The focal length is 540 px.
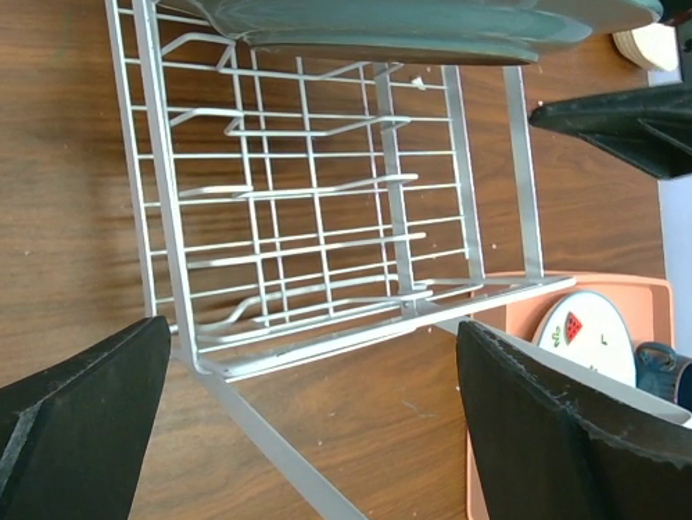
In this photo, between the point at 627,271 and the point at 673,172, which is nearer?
the point at 673,172

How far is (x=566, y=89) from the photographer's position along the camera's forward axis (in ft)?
2.017

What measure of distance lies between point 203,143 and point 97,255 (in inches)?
3.73

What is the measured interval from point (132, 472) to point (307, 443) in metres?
0.287

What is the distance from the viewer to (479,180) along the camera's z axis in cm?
51.8

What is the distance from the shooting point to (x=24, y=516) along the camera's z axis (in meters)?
0.080

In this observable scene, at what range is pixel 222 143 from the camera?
1.147ft

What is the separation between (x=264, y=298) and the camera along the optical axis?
348mm

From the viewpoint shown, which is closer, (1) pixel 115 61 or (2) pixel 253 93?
(1) pixel 115 61

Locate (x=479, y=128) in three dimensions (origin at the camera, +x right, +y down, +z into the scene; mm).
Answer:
(129, -128, 520)

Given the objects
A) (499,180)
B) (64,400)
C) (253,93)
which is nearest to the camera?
(64,400)

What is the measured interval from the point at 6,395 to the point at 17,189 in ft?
0.791

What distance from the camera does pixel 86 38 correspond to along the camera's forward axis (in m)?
0.310

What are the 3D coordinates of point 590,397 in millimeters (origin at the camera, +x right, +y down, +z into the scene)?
(41, 23, 92)

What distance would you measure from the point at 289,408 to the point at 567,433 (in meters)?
0.328

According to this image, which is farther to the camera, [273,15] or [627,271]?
[627,271]

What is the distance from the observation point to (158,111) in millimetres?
231

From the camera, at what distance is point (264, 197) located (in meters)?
0.333

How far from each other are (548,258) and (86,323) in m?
0.459

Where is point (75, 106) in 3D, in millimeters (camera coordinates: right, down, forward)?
(-157, -89, 306)

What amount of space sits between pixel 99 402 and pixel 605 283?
62.4 cm

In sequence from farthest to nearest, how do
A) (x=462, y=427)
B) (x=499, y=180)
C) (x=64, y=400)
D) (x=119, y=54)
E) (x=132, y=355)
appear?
(x=499, y=180), (x=462, y=427), (x=119, y=54), (x=132, y=355), (x=64, y=400)

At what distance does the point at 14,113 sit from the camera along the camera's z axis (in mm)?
288
